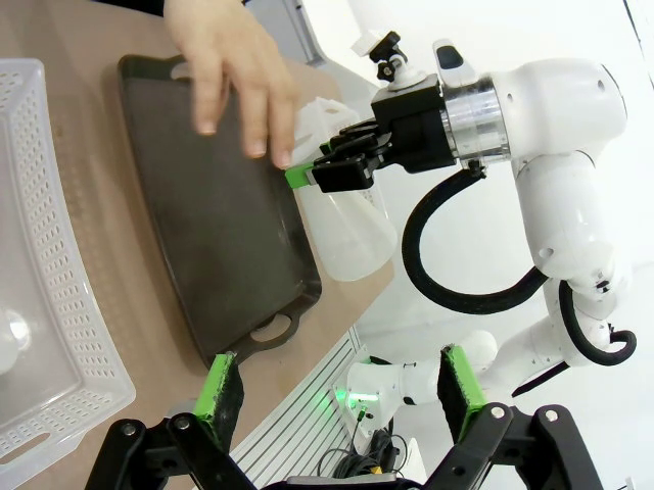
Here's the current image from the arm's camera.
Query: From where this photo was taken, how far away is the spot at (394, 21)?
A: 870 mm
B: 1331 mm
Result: B
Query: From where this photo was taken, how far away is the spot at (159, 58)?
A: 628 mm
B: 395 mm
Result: B
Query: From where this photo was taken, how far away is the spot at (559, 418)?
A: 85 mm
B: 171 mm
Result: A
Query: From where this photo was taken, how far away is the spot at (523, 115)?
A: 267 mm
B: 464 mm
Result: A
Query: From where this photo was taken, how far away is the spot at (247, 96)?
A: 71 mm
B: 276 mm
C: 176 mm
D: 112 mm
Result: B
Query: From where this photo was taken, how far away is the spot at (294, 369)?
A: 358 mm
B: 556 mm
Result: B
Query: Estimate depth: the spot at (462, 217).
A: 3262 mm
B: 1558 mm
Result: B
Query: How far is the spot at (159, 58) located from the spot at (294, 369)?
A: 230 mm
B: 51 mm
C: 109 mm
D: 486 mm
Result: D
